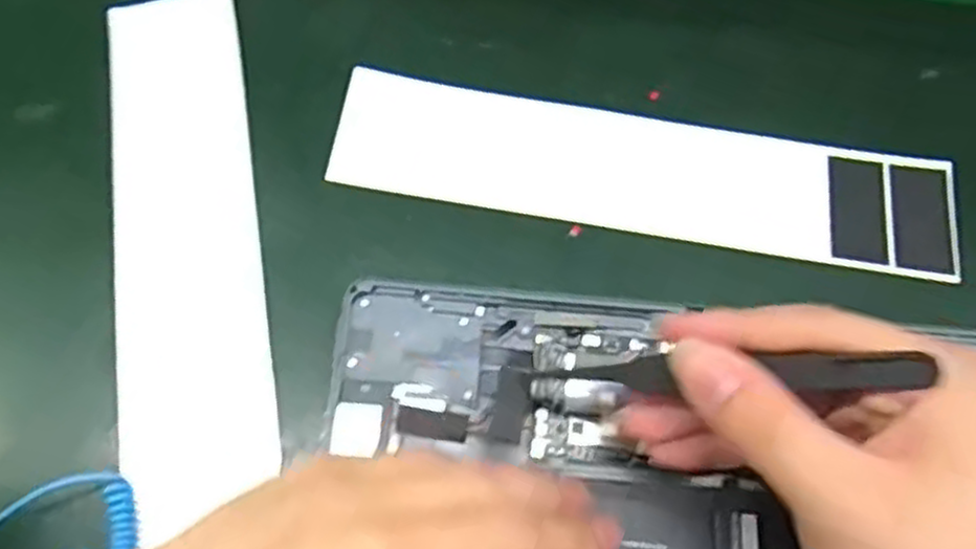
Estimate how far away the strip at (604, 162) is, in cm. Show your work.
Opposite edges: (335, 125), (957, 223)
Real size: about 27.5 cm
Size in the image = sqrt((957 - 335)^2 + (223 - 125)^2) = 630 px
Focal length: about 790 px
Distance from the camera = focal length * real size / size in the image = 790 * 27.5 / 630 = 34.5 cm
